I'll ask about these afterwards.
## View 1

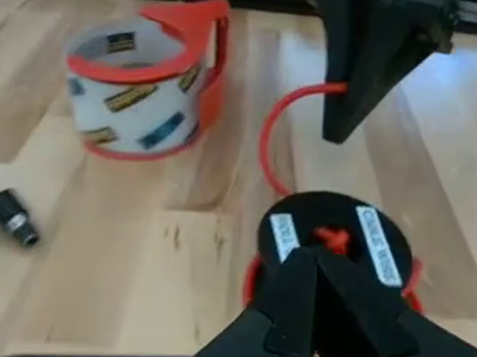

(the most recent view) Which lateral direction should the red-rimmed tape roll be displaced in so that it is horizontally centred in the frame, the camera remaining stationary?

right

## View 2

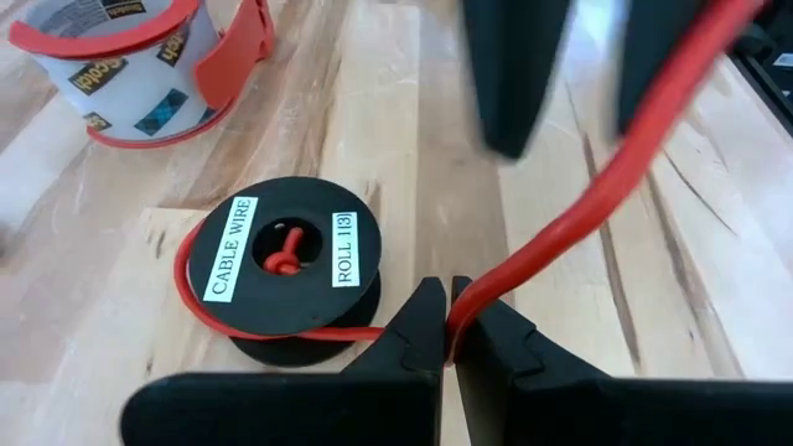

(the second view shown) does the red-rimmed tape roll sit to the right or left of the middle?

left

